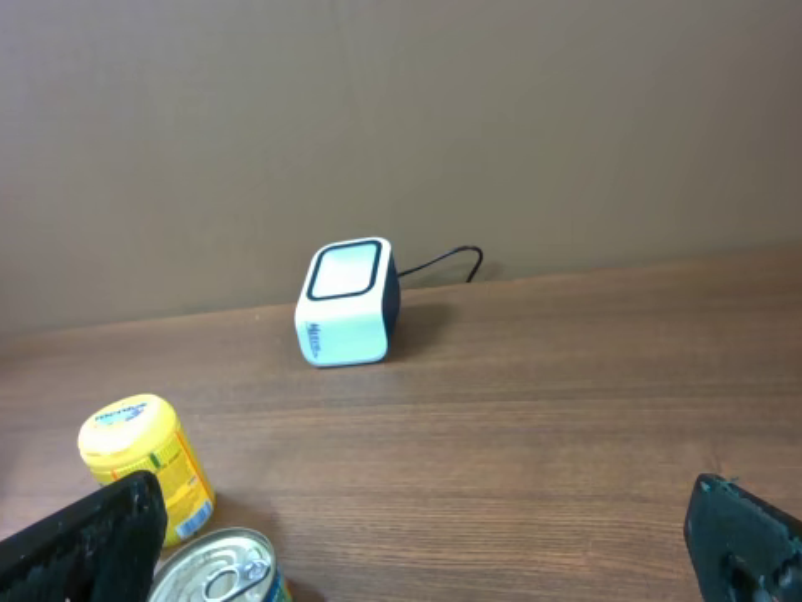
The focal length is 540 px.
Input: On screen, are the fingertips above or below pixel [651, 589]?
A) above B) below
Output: A
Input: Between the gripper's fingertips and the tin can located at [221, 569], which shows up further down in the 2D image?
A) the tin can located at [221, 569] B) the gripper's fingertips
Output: A
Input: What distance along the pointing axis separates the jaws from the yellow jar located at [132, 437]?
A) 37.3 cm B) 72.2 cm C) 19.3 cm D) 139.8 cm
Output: C
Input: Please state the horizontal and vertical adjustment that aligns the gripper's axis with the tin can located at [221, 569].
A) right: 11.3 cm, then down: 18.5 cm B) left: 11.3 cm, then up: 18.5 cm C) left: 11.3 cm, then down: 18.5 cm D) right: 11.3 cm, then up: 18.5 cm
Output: C
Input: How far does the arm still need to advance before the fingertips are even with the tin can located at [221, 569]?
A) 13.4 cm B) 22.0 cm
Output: A
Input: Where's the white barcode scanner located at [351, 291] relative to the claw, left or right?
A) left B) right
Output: A
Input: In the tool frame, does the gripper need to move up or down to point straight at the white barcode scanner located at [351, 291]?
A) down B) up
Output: A
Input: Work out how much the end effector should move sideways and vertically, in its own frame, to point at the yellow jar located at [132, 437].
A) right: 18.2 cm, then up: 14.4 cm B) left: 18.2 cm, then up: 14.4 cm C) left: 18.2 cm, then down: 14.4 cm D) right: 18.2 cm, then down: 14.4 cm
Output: C
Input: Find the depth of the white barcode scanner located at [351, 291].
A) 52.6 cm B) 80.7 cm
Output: A
